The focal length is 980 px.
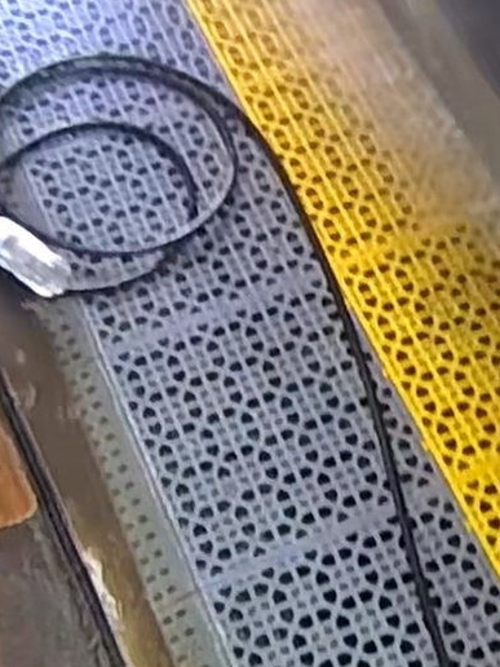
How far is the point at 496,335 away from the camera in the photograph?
59.63 inches

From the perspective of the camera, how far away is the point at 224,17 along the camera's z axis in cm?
162.7

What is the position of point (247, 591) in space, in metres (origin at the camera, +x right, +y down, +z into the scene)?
(-0.004, 0.362, 1.349)

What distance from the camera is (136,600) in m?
1.348

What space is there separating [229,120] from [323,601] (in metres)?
0.763

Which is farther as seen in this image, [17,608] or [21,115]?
[21,115]

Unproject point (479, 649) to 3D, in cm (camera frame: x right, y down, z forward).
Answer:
(32.0, 44.0, 133.6)

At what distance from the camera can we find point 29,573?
4.465 feet

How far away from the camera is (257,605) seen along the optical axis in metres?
1.340

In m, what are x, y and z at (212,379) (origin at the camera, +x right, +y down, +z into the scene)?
(-0.056, 0.070, 1.465)

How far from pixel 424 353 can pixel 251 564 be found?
1.368 ft

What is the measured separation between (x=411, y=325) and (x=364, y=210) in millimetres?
204

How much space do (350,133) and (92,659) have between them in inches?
35.80

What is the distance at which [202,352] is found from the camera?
1479 mm

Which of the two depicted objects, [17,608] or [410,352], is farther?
[410,352]

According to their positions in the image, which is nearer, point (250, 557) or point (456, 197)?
point (250, 557)

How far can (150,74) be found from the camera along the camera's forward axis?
157.5 centimetres

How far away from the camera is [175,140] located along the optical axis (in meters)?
1.563

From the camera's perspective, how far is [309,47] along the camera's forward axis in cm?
164.9

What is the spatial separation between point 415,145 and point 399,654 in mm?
801

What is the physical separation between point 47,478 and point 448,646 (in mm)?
615
